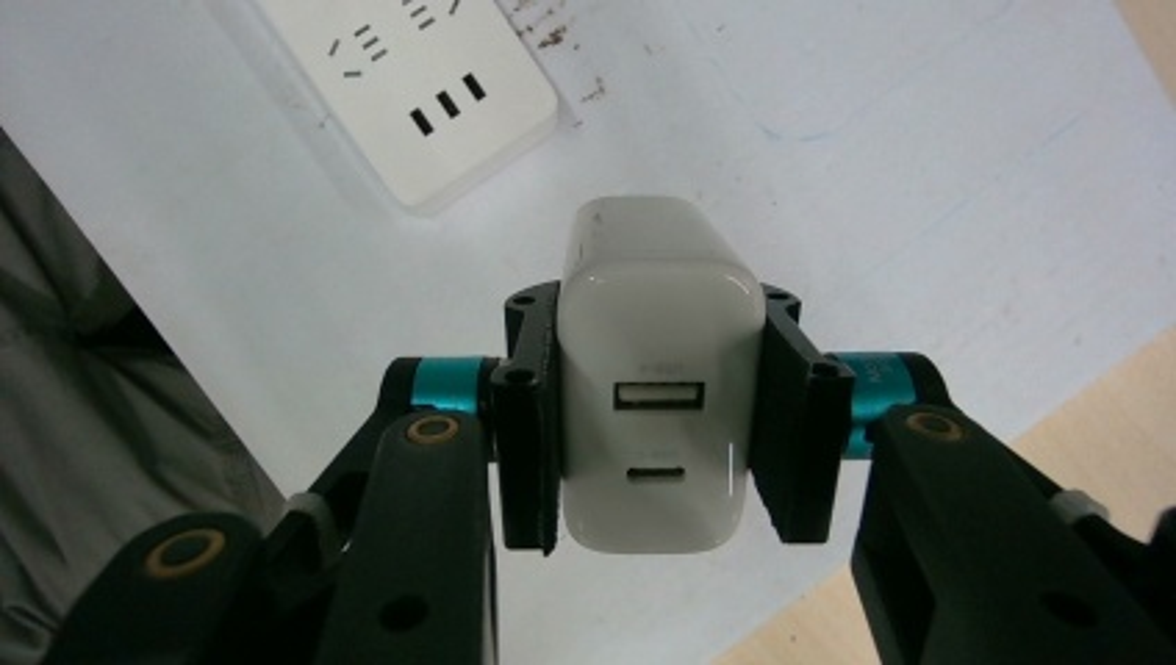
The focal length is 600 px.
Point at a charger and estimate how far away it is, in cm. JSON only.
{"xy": [653, 417], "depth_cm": 9.9}
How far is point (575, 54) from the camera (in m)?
0.299
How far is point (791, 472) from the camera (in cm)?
8.9
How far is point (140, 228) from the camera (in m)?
0.285
